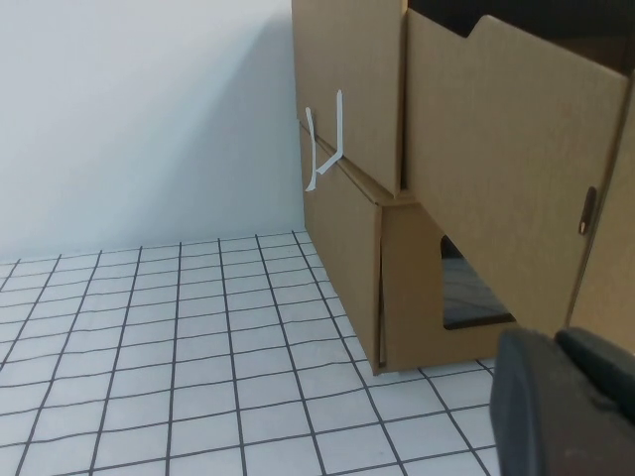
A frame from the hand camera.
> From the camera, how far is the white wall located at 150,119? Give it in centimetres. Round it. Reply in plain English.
67 cm from the camera.
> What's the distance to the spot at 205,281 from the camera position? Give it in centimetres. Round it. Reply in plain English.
62 cm, roughly.
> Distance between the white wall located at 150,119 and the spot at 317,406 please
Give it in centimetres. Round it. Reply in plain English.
They're about 39 cm apart.
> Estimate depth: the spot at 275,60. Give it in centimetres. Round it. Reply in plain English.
Its depth is about 67 cm.
